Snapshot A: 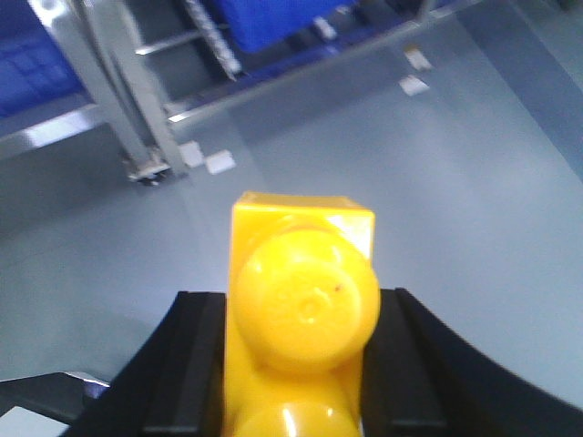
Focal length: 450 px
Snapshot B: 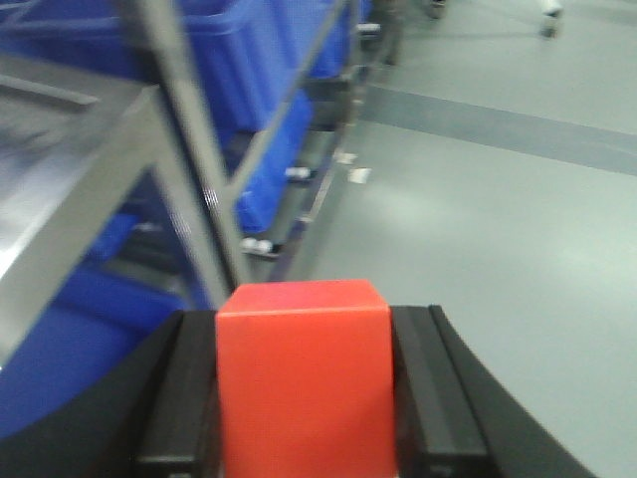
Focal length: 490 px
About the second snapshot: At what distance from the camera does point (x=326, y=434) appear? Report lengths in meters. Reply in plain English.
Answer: Roughly 0.101 m from the viewpoint.
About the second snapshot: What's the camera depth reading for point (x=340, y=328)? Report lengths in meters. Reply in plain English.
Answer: Approximately 0.097 m.
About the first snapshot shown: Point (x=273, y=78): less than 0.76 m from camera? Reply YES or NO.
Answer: NO.
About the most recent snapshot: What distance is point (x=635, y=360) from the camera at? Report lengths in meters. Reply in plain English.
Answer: Around 1.151 m.
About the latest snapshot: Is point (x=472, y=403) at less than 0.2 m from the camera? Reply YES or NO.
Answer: YES.
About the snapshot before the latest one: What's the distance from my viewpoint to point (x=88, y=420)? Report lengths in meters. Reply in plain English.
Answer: It's about 0.077 m away.
